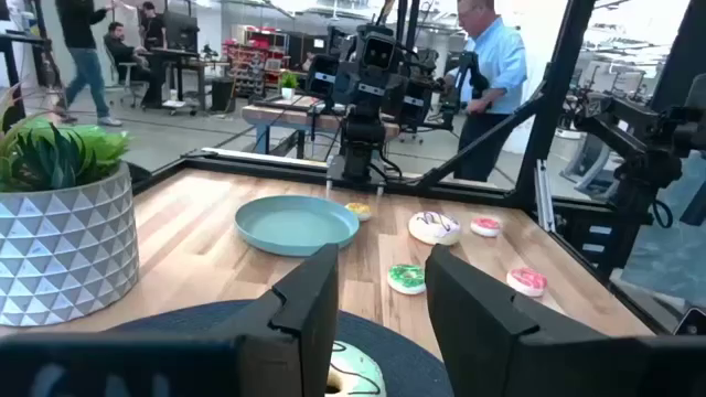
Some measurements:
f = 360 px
Of pixel (577, 303) and pixel (200, 171), which lies nearer to the camera?
=> pixel (577, 303)
Pixel (246, 237) or pixel (83, 330): which one is nearer the camera?
=> pixel (83, 330)
Which is closer to where the photo was taken from, pixel (375, 120) or pixel (218, 233)?
=> pixel (218, 233)
Let me know the depth of pixel (607, 310). Round it.
=> 45 cm
